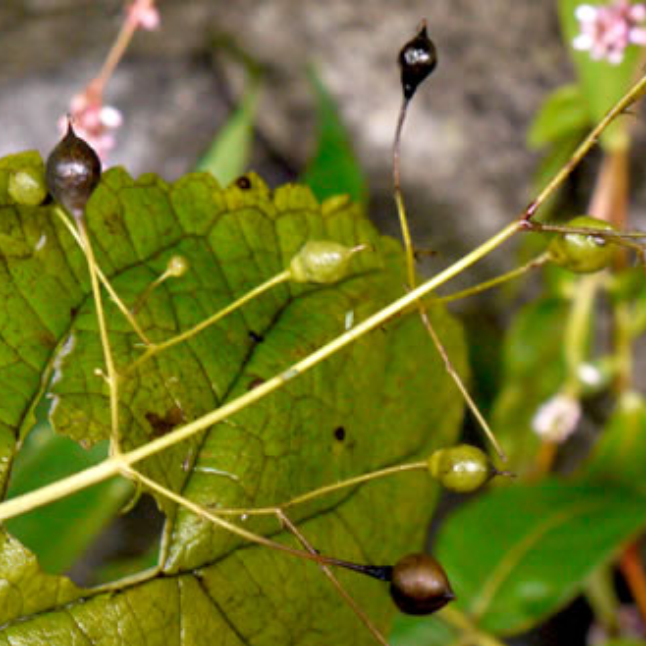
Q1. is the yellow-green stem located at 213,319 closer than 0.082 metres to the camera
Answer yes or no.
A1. No.

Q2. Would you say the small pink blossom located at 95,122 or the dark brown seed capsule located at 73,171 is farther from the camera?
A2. The small pink blossom.

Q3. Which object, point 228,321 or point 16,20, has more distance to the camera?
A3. Point 16,20.

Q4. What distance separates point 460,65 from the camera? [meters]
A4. 0.243 metres.

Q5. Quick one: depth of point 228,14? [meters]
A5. 0.258 metres.

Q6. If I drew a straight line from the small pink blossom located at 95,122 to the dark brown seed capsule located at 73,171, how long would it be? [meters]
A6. 0.061 metres.

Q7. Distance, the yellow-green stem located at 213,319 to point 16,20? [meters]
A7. 0.144 metres.

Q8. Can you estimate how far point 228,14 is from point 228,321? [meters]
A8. 0.134 metres.

